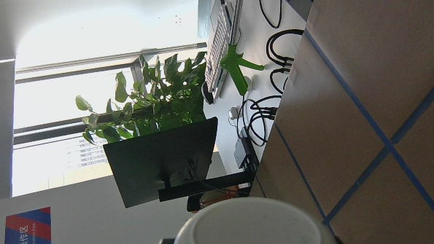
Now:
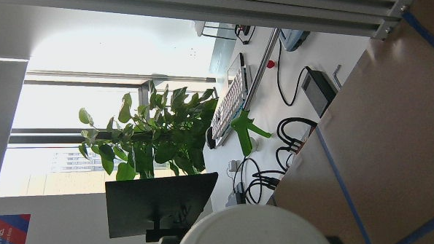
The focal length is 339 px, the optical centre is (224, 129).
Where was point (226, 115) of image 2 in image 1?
[217, 62]
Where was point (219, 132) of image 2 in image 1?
[213, 82]
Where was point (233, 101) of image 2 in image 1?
[221, 44]
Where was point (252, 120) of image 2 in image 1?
[241, 55]
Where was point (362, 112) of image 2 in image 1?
out of view
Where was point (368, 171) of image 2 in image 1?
[366, 54]
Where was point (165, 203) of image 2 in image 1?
[170, 159]
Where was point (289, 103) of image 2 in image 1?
[277, 25]
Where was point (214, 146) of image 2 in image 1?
[212, 101]
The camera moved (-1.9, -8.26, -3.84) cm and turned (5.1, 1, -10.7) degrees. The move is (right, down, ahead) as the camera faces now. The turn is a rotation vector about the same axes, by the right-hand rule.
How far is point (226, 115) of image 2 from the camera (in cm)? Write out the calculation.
In image 1: (217, 62)
Lens distortion: small
Without the rotation = (217, 62) rotated by (-5.1, -1, 10.7) degrees = (221, 92)
Disparity in y = 92 − 115 = -23 px
Pixels from centre = 92 − 129 = -37 px
Depth = (focal length × move down − pixels from centre × move ahead) / disparity = (339 × (-8.26) − (-37) × (-3.84)) / (-23) = (-2800.14 − 142.08) / (-23) = -2942.22 / (-23) = 127.9 cm
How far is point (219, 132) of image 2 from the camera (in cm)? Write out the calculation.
In image 1: (213, 82)
Lens distortion: small
Without the rotation = (213, 82) rotated by (-5.1, -1, 10.7) degrees = (213, 111)
Disparity in y = 111 − 132 = -21 px
Pixels from centre = 111 − 129 = -18 px
Depth = (focal length × move down − pixels from centre × move ahead) / disparity = (339 × (-8.26) − (-18) × (-3.84)) / (-21) = (-2800.14 − 69.12) / (-21) = -2869.26 / (-21) = 136.6 cm
